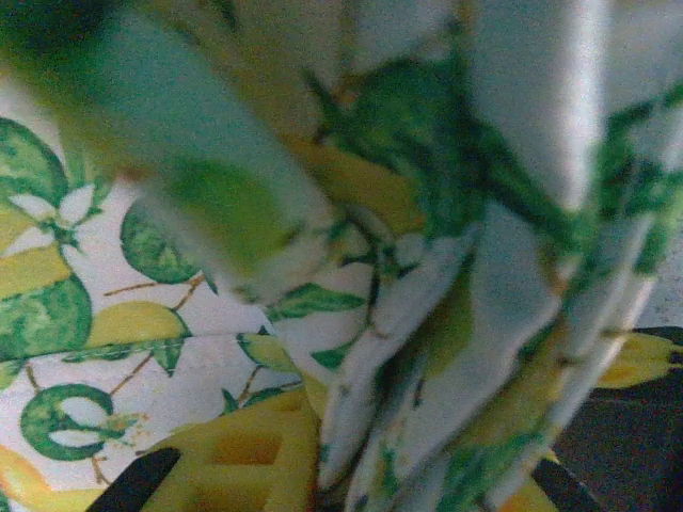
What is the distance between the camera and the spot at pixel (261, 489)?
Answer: 57 mm
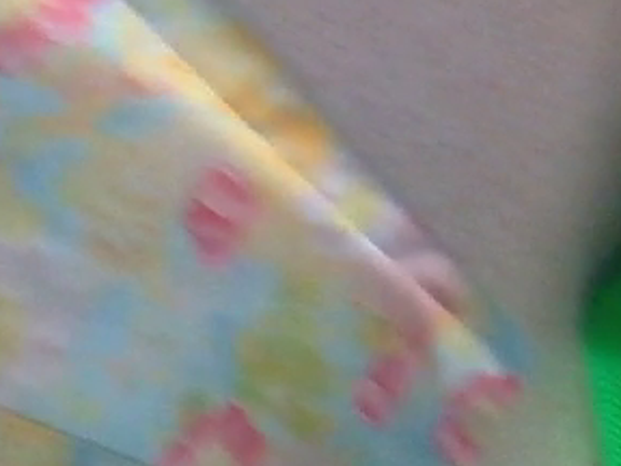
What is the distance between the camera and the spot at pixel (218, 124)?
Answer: 285 mm
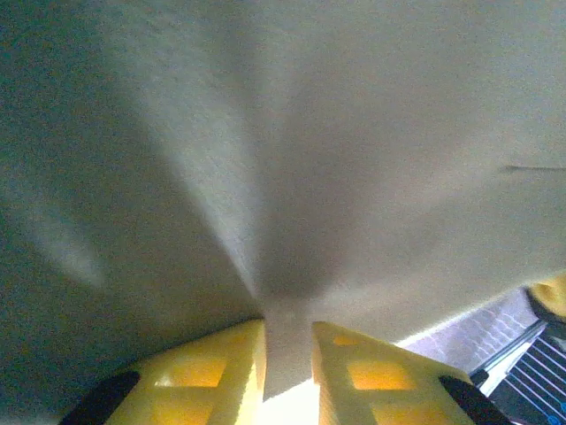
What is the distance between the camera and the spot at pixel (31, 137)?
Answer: 48 mm
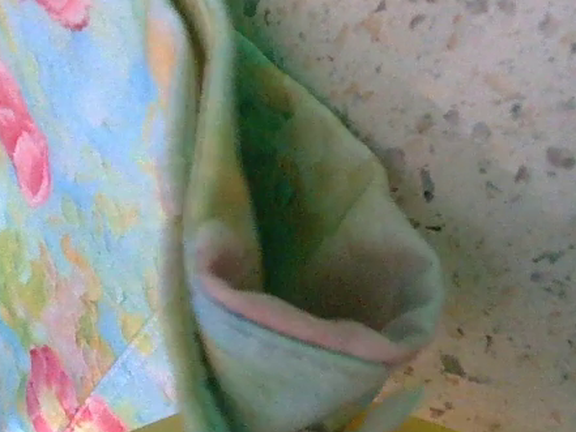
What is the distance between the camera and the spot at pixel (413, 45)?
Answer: 71 mm
